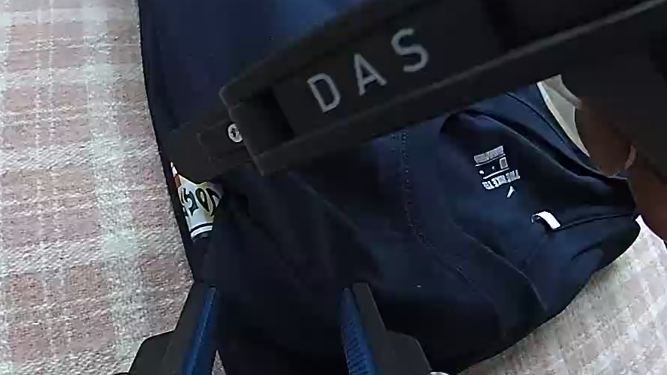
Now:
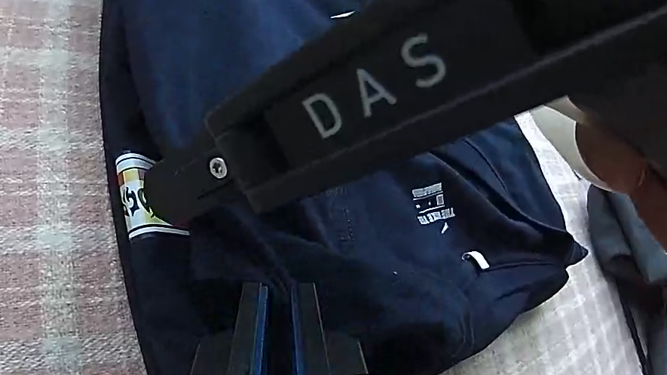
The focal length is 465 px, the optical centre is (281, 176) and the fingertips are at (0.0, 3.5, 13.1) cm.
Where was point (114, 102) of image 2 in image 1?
[160, 107]
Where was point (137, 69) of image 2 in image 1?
[170, 70]
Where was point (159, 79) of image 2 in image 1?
[193, 76]
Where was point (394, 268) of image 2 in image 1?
[459, 235]
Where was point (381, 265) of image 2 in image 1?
[448, 237]
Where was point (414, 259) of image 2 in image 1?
[481, 227]
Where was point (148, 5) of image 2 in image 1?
[177, 9]
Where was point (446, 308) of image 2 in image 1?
[515, 270]
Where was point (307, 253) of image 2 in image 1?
[370, 228]
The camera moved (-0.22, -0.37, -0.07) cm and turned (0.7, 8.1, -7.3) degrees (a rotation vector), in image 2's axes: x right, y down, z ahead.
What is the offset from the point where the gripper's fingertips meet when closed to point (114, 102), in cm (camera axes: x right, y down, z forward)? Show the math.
In image 1: (160, 107)
Lens distortion: too large to triangulate
Estimated depth ≈ 15.8 cm
Right of the camera ≈ -6.0 cm
Down from the camera ≈ -2.6 cm
Offset = (right, down, depth) - fingertips = (-6.0, -2.6, 15.8) - (0.0, 3.5, 13.1) = (-6.0, -6.1, 2.7) cm
Between the fingers? no
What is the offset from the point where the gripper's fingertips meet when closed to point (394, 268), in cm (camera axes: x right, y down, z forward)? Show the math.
In image 1: (459, 235)
Lens distortion: too large to triangulate
Estimated depth ≈ 17.9 cm
Right of the camera ≈ 4.5 cm
Down from the camera ≈ 3.6 cm
Offset = (right, down, depth) - fingertips = (4.5, 3.6, 17.9) - (0.0, 3.5, 13.1) = (4.5, 0.1, 4.8) cm
Between the fingers? no
